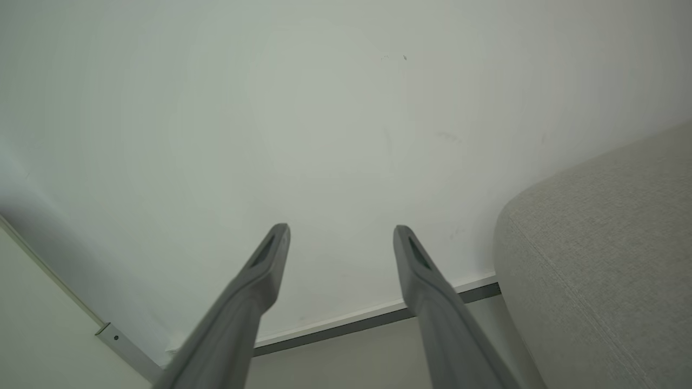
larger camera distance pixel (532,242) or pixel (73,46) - Pixel (73,46).
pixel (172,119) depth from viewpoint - 56.9 cm.
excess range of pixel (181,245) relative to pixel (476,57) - 28.7 cm.
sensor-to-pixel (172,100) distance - 55.0 cm.
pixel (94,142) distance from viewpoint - 62.4 cm.
